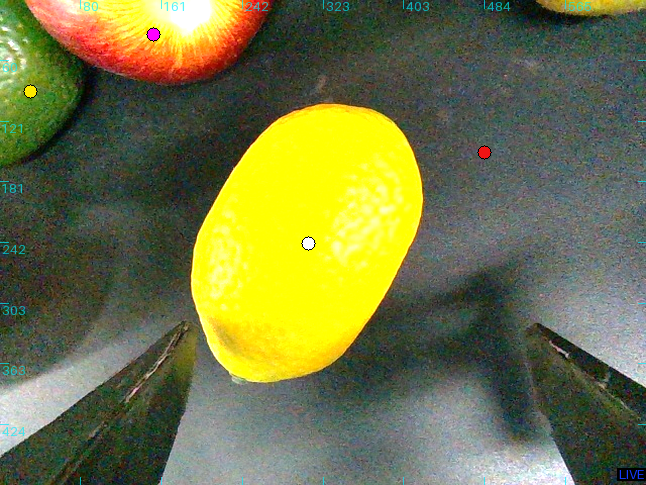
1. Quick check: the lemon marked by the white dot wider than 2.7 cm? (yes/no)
Yes.
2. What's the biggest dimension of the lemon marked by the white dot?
7.8 cm.
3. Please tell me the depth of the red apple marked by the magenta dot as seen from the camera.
10.7 cm.
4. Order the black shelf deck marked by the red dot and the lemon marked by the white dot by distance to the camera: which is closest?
The lemon.
